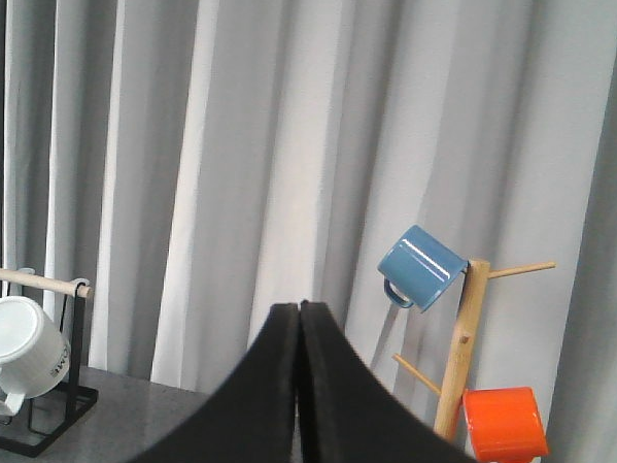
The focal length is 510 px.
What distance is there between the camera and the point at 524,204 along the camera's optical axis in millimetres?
631

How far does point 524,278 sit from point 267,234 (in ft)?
1.11

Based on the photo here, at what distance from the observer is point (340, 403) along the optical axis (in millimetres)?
74

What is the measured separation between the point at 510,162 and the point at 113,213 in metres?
0.53

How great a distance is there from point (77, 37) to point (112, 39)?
4.7 cm

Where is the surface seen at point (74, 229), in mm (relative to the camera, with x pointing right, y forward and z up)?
(-348, 752, 3)

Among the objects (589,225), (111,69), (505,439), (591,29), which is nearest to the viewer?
(505,439)

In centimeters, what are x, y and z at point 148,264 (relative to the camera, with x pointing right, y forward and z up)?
(-24.3, 76.9, -5.0)

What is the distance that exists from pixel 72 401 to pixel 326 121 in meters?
0.47

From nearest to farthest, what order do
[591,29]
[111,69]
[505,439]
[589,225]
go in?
[505,439]
[591,29]
[589,225]
[111,69]

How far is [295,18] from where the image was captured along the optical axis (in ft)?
2.12

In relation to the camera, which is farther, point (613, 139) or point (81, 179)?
point (81, 179)

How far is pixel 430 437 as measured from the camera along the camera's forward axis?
0.217 feet

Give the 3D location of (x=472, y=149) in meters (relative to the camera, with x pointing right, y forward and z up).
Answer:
(0.204, 0.637, 0.103)

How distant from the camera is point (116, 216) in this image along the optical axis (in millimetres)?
711

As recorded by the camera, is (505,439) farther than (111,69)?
No

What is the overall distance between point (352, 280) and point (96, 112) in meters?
0.44

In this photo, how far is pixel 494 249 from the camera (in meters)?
0.66

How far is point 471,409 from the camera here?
20.96 inches

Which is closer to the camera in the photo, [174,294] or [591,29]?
[591,29]

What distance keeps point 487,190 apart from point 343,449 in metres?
0.65

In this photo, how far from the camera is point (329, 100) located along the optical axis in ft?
2.09

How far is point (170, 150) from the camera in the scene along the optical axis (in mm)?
732
